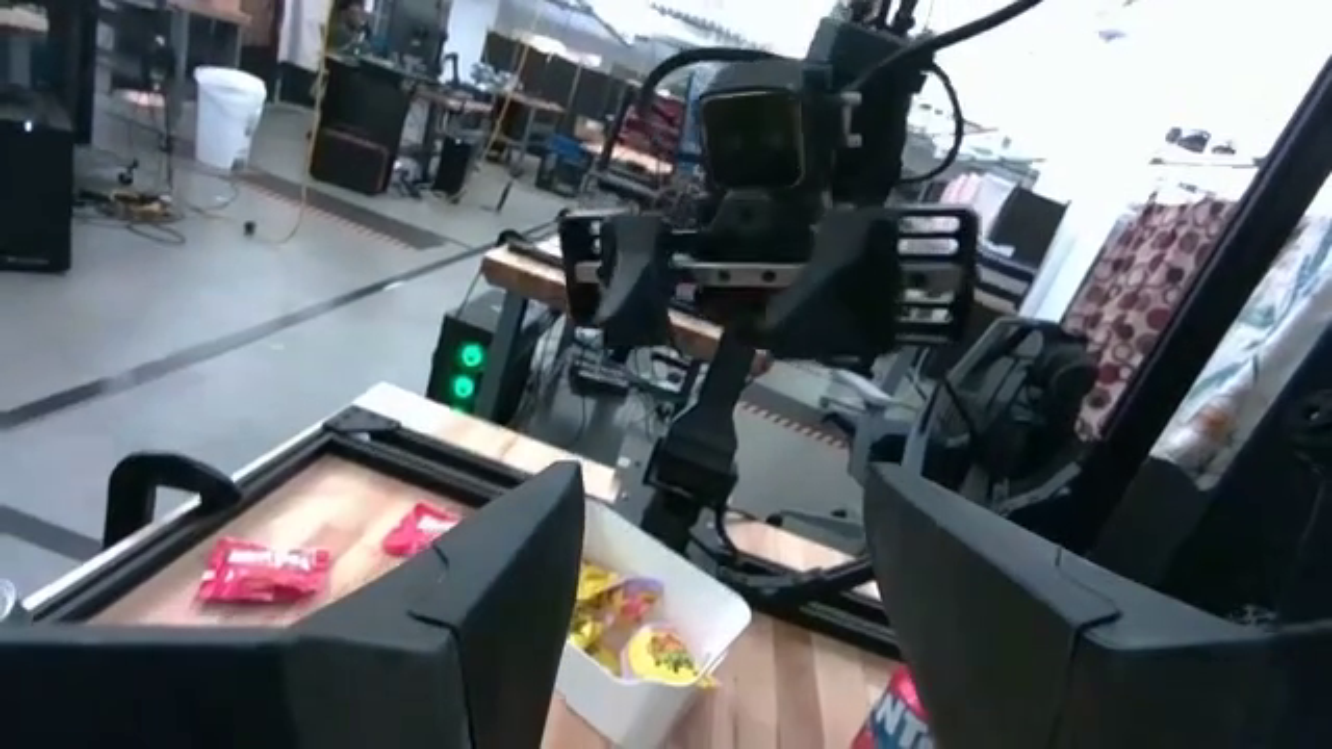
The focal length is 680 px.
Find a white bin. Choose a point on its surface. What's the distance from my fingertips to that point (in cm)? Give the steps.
Where the fingertips would meet: at (732, 498), depth ≈ 11.0 cm
White bin: at (234, 92), depth ≈ 452.1 cm
Forward = object depth - fingertip depth = 452.1 - 11.0 = 441.1 cm
Right of the fingertips ≈ -296.4 cm
Down from the fingertips ≈ -196.9 cm
Distance = √(forward² + right² + down²) = √(441.1² + (-296.4)² + (-196.9)²) = 566.7 cm
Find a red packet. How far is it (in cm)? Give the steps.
Position in the image: (413, 531)
Opposite edges: (386, 553), (442, 510)
Size in the image = √((442 - 386)² + (553 - 510)²) = 71 px
Physical size ≈ 6.9 cm
Depth = focal length · physical size / size in the image = 680 · 6.9 / 71 = 66.1 cm
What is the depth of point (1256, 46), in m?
3.710
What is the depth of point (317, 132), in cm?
507.0
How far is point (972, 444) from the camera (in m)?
2.084
